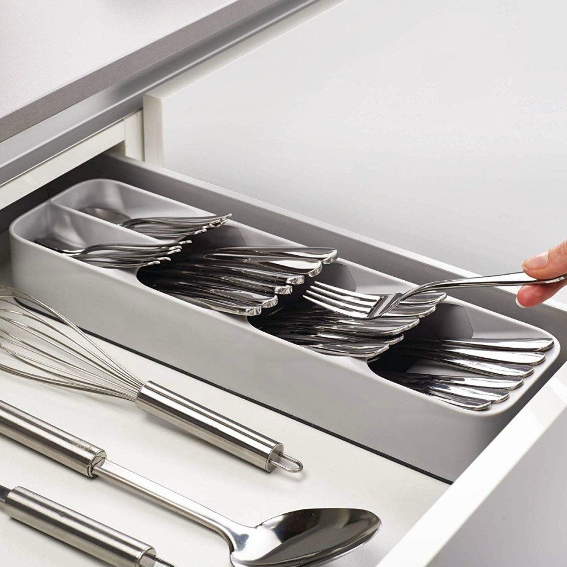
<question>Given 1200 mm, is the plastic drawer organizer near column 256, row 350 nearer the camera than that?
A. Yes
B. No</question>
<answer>A</answer>
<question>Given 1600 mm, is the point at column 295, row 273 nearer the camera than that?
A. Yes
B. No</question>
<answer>A</answer>
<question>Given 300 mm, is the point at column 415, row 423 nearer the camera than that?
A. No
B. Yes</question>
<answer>A</answer>
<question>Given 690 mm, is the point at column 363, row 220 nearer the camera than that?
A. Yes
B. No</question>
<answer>B</answer>
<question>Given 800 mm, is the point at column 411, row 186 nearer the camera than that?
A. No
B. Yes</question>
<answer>A</answer>
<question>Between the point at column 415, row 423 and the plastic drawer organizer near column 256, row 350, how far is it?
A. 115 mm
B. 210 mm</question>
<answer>A</answer>
